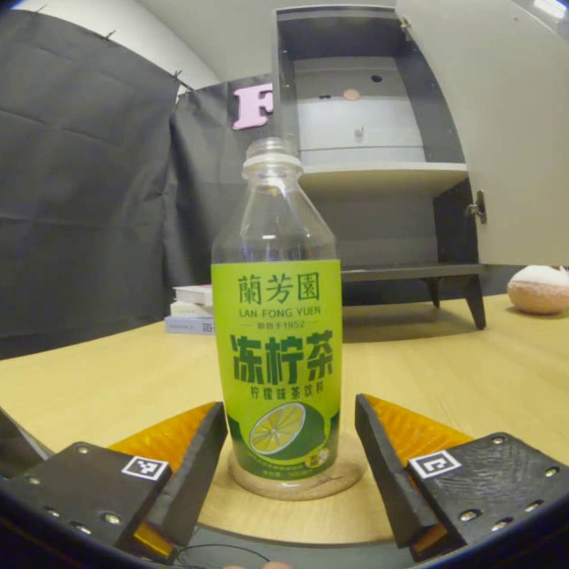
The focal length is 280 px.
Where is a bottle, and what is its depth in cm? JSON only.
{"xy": [277, 332], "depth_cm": 10.9}
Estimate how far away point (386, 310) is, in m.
0.685
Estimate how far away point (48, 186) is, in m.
0.581
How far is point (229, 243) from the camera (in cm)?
12.3
